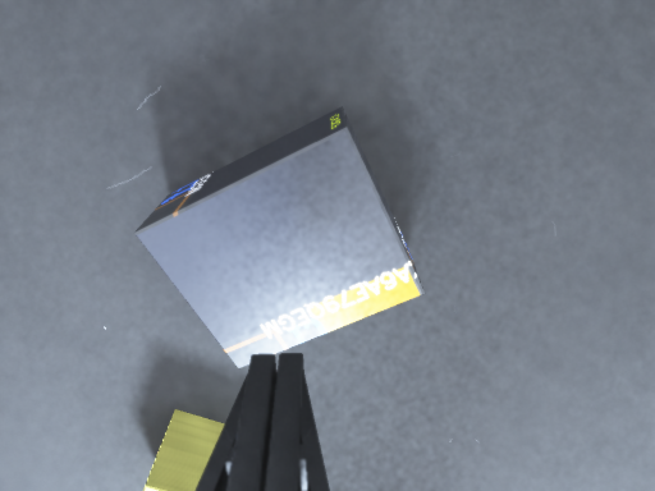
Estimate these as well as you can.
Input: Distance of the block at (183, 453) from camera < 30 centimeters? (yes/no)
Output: yes
